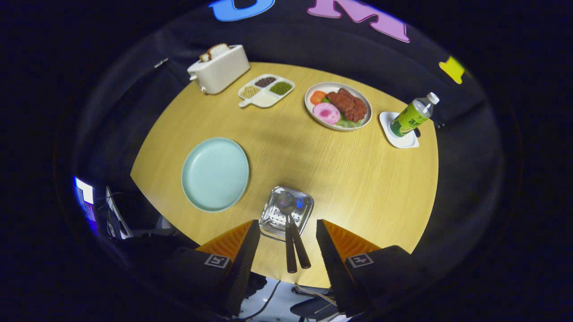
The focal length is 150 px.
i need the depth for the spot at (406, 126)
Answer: In camera coordinates, the spot at (406, 126) has a depth of 26.8 cm.
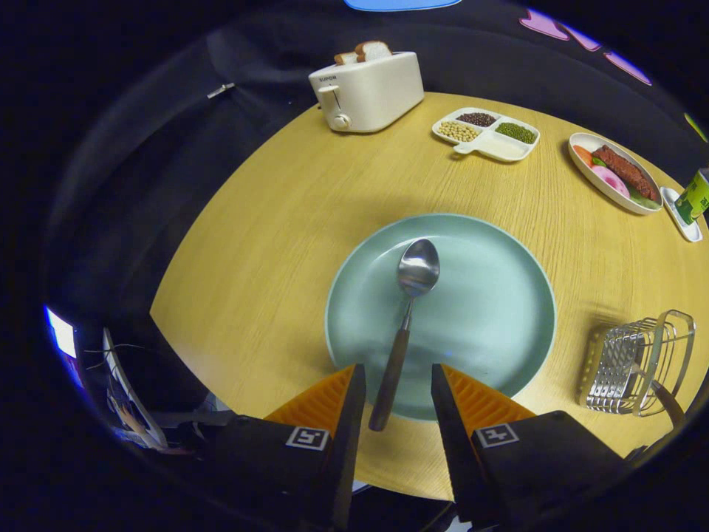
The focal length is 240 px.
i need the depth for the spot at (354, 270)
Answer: In camera coordinates, the spot at (354, 270) has a depth of 23.3 cm.
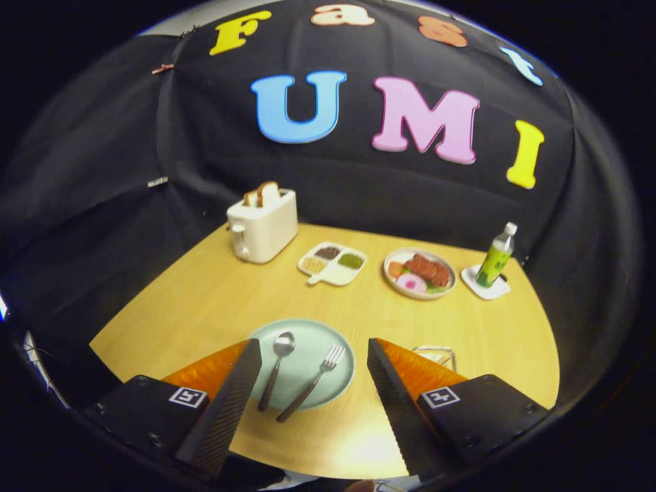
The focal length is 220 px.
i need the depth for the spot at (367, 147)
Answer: In camera coordinates, the spot at (367, 147) has a depth of 63.9 cm.
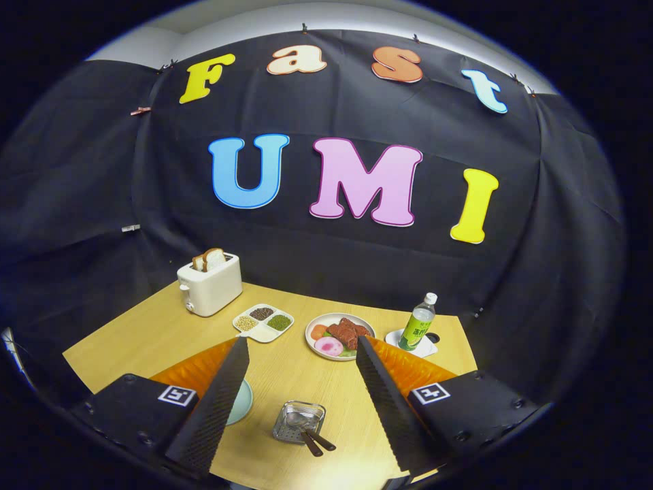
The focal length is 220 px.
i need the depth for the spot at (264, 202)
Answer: In camera coordinates, the spot at (264, 202) has a depth of 75.2 cm.
